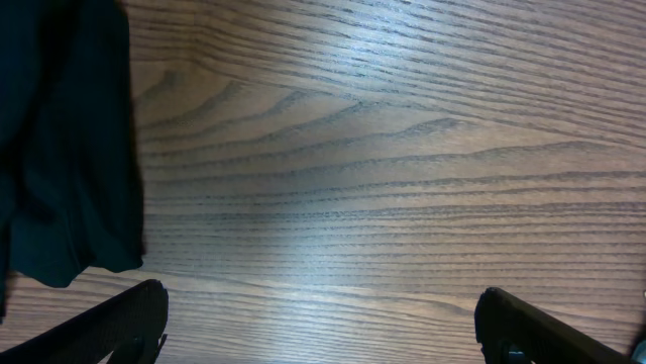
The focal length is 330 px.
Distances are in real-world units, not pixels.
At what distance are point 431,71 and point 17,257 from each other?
231 mm

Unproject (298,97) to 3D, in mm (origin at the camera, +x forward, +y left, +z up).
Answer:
(165, 13, 43)

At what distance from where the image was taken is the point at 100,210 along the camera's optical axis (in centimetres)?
15.7

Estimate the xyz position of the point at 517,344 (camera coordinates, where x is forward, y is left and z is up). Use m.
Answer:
(0.077, -0.046, -0.038)

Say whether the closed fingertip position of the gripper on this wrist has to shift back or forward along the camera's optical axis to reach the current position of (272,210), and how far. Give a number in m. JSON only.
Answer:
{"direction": "forward", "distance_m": 0.094}

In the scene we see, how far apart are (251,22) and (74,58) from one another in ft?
0.252

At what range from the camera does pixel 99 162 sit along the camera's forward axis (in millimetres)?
154

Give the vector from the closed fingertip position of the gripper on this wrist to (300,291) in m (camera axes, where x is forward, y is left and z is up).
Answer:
(0.118, 0.015, -0.037)

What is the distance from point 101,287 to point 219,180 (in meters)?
0.107

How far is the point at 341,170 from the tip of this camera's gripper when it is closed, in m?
0.097

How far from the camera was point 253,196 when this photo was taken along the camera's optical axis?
185mm

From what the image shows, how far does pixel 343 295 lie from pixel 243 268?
68 mm

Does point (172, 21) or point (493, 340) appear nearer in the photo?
point (493, 340)

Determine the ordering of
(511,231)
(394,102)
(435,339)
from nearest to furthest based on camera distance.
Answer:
(394,102) → (511,231) → (435,339)

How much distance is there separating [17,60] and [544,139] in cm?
24.6

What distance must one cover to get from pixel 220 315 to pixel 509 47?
231 millimetres

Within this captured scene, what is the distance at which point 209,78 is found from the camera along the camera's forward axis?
0.519 feet

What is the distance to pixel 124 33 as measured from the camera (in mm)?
145

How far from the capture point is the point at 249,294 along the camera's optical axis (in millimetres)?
212

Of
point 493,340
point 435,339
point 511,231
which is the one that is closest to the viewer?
point 493,340

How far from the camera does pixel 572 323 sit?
0.246m

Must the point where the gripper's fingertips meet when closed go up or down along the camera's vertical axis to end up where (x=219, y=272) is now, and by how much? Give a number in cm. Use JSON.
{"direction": "down", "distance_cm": 2.2}

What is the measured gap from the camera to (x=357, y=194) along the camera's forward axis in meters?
0.189

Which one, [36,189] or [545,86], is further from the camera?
[545,86]

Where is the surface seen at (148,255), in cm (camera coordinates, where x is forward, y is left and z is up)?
(19.4, 10.5, -4.3)

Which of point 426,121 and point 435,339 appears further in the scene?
point 435,339

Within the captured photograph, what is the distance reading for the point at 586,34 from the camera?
0.164 meters
